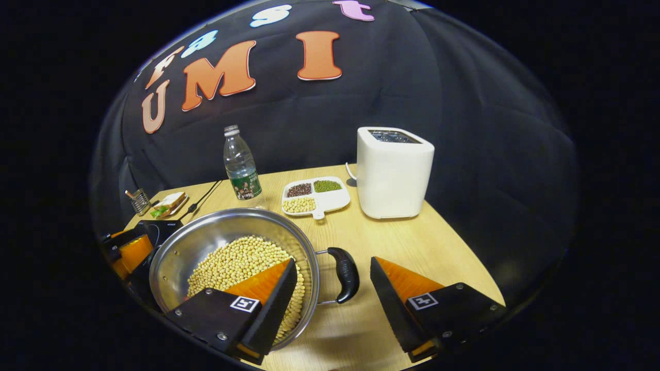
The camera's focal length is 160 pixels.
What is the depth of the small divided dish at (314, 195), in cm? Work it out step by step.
Actual span ≈ 15.4 cm
Edges: (281, 204), (348, 193)
Span in pixels = √((348 - 281)² + (204 - 193)²) = 68 px
Distance = focal length · actual span / span in pixels = 160 · 15.4 / 68 = 36.2 cm
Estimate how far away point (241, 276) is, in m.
0.18
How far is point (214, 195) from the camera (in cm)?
45.1
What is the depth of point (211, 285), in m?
0.15
